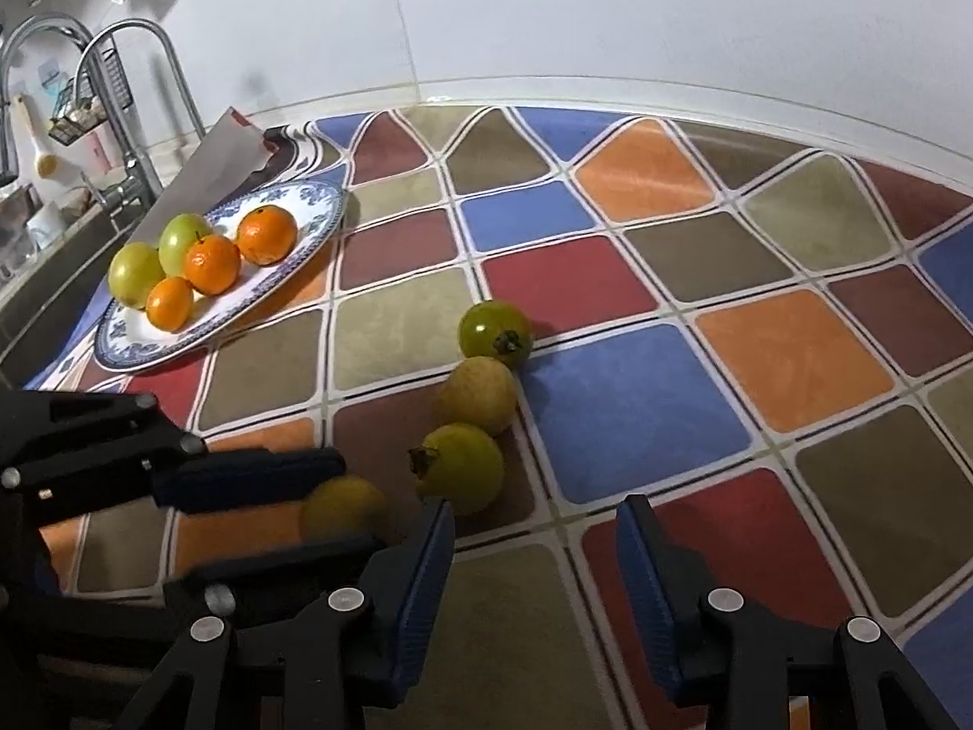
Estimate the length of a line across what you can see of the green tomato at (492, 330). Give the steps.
Physical size: about 2.8 cm
Opposite edges: (460, 322), (533, 340)
Size in the image = sqrt((533 - 460)^2 + (340 - 322)^2) = 75 px
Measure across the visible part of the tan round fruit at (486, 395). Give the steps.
Physical size: about 2.5 cm
Opposite edges: (442, 385), (516, 402)
Size in the image = sqrt((516 - 442)^2 + (402 - 385)^2) = 76 px
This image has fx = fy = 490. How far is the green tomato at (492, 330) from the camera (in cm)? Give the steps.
Depth = focal length * physical size / size in the image = 490 * 2.8 / 75 = 18.3 cm
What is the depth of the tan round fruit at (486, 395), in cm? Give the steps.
Depth = focal length * physical size / size in the image = 490 * 2.5 / 76 = 16.1 cm
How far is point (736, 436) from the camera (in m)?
0.15
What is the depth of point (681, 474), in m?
0.15
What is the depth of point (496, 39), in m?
0.28
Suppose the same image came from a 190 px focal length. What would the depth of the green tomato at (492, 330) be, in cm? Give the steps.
Depth = focal length * physical size / size in the image = 190 * 2.8 / 75 = 7.1 cm
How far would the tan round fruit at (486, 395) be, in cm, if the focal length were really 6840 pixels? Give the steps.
Depth = focal length * physical size / size in the image = 6840 * 2.5 / 76 = 225.0 cm
